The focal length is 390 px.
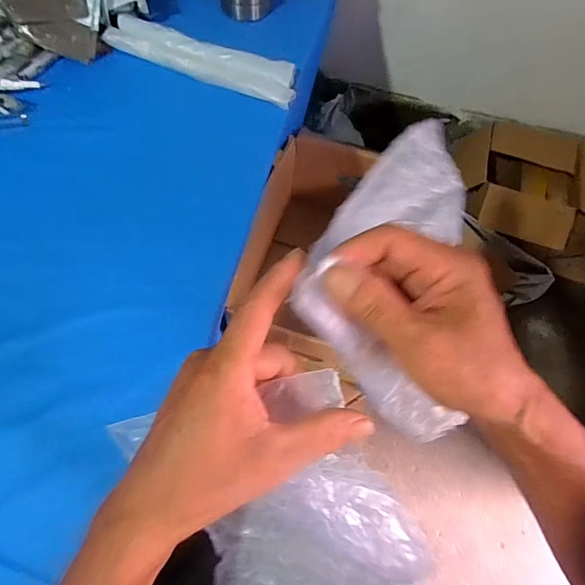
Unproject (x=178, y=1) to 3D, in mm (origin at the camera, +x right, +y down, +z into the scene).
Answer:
(-181, -459, 636)

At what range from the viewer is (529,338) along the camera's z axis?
3.602 feet

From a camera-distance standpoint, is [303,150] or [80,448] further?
[303,150]

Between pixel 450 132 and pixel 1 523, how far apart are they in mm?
1233

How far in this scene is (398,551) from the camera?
25.3 cm

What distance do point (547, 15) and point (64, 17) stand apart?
968 mm

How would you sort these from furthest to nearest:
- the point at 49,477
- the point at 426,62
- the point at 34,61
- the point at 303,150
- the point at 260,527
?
the point at 426,62
the point at 303,150
the point at 34,61
the point at 49,477
the point at 260,527

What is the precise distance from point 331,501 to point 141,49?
0.613 meters

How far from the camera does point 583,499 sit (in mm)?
221

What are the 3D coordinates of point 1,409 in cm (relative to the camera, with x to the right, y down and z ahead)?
(-28.3, 11.4, 37.2)

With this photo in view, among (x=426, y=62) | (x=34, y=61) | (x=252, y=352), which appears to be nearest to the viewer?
(x=252, y=352)

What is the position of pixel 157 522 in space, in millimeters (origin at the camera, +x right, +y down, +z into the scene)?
(-65, 111, 184)

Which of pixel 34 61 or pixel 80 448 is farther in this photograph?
pixel 34 61

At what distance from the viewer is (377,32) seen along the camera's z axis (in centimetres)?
94.9

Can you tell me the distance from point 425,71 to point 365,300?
3.403 feet

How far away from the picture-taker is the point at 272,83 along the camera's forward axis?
541mm

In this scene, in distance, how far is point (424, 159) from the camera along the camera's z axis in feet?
1.115

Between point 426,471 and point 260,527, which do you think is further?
point 426,471

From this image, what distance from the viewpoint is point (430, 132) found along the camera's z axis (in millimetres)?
335

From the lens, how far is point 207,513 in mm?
189

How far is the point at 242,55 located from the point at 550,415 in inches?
22.04

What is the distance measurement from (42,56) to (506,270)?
0.956m

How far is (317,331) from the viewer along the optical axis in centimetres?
21.6
